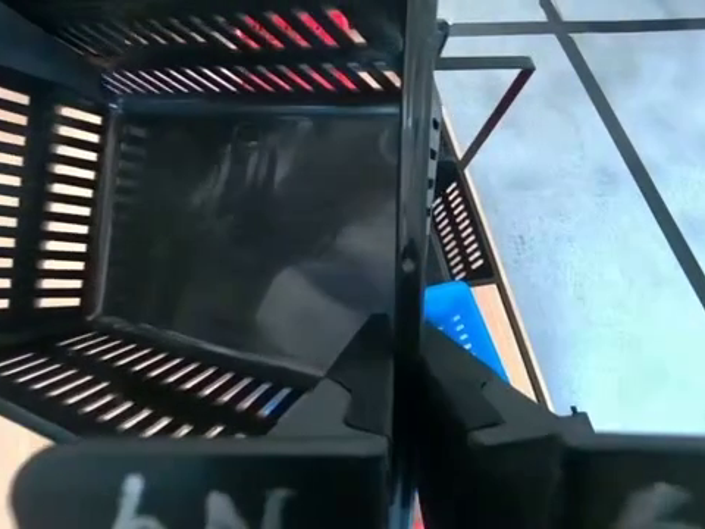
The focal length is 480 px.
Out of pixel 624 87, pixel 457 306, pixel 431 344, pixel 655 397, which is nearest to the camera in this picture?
pixel 431 344

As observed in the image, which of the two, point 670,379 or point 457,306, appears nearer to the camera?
point 457,306

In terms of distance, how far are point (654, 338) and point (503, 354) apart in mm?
1217

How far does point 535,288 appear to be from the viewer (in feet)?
4.353

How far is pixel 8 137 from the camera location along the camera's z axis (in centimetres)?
18.6

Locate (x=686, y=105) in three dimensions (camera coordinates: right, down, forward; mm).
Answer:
(1278, -610, 1817)

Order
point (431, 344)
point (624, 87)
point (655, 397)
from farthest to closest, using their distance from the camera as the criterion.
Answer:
point (624, 87) → point (655, 397) → point (431, 344)

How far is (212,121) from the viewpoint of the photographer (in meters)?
0.205

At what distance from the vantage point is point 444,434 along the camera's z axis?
64 millimetres

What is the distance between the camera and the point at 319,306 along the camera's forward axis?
7.40 inches

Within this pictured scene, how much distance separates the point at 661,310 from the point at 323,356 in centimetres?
152.3

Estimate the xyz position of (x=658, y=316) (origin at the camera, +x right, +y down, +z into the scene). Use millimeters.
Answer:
(891, 152, 1388)

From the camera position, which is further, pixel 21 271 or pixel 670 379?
pixel 670 379

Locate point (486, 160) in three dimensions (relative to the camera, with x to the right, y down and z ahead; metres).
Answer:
(0.422, -0.326, 1.489)

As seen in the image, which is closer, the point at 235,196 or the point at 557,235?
the point at 235,196

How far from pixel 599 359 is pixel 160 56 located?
4.472ft

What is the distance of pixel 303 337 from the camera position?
19.0 cm

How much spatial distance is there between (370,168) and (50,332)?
163mm

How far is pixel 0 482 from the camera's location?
310mm

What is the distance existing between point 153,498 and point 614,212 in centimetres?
172.1

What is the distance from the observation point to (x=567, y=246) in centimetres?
141.9

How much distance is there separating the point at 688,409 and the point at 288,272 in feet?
4.865

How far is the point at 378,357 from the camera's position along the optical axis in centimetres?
8.1
